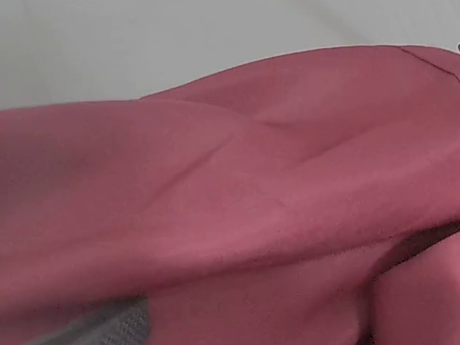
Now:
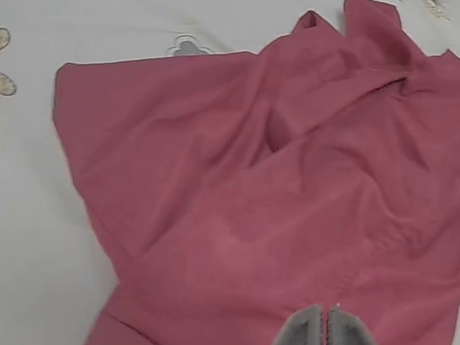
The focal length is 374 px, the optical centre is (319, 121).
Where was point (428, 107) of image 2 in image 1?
moved
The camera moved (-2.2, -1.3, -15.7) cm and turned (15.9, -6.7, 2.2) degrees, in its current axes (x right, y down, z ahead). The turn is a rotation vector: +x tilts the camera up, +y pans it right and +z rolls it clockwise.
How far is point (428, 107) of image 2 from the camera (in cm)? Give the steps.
Same point in image 1: it moved, so can't triangulate
Depth by eye ≈ 33.4 cm
